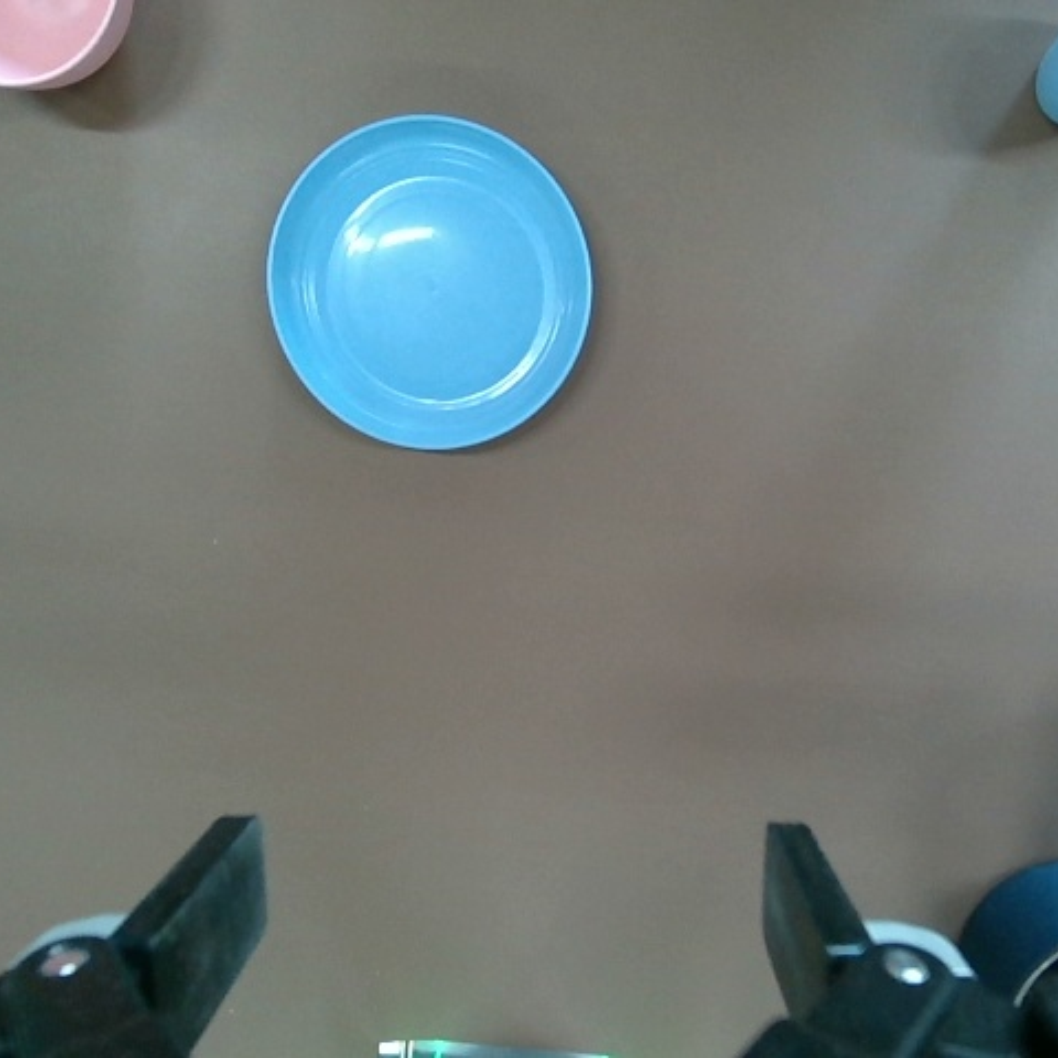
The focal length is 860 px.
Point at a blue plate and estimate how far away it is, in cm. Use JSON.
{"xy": [428, 252], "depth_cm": 53.7}
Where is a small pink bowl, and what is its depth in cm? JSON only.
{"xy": [7, 42], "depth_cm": 50.4}
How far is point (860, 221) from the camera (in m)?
0.541
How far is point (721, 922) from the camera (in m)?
0.640
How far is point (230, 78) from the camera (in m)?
0.520
